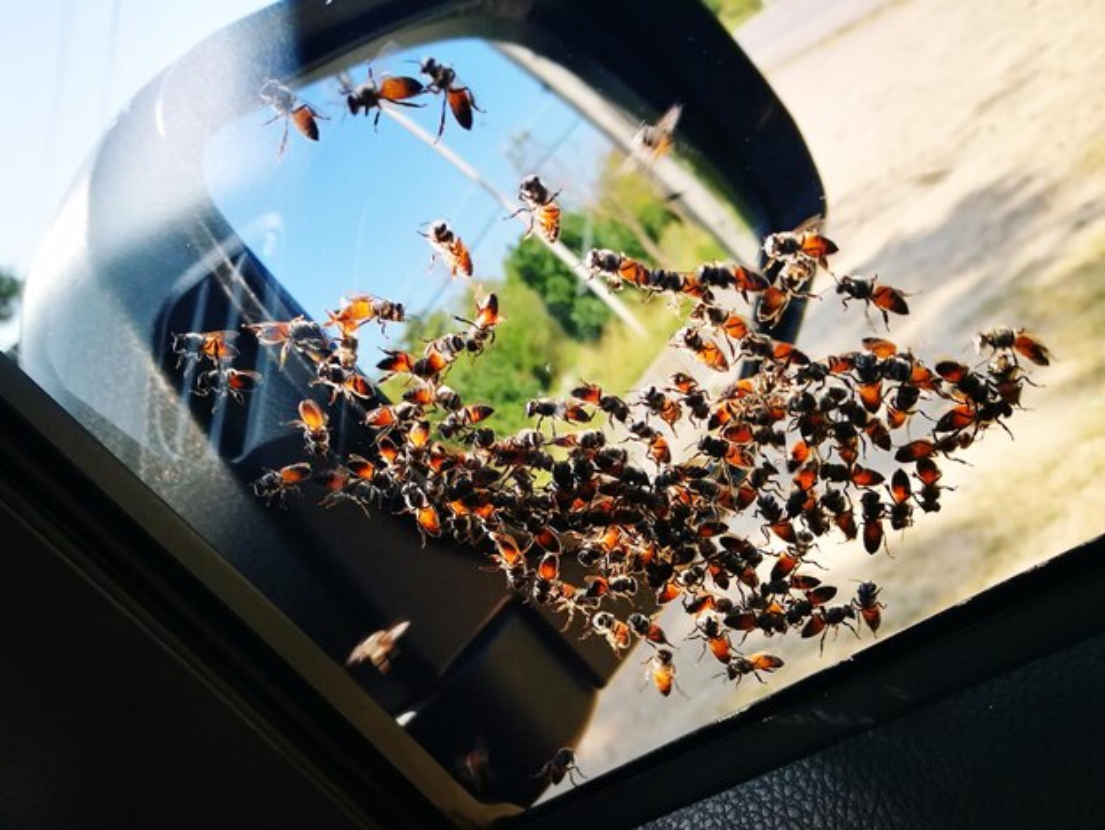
How much distance separates the camera from the bee at 378,92 in millimeters?

213

Distance, the bee at 378,92 to the swarm of bees at 631,440 in millimeters?

55

What depth does the camera see the swarm of bees at 631,440 at in millimeters?

226

Find the real distance, not the image one, between pixel 210,705 and pixel 828,373. Give it in millimeters.

87

